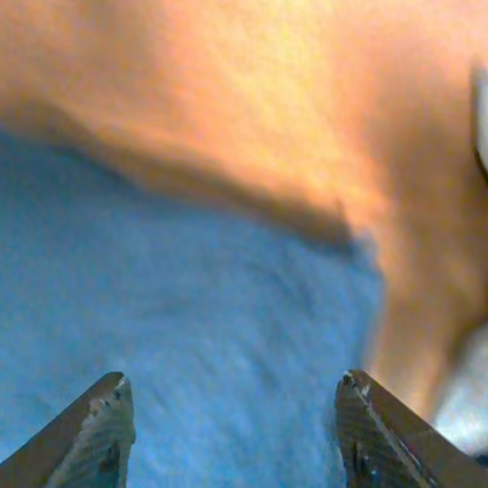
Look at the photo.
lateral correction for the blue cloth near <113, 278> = left
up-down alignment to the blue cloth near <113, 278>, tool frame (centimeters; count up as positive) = -6.8
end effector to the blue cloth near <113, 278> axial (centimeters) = 15.5
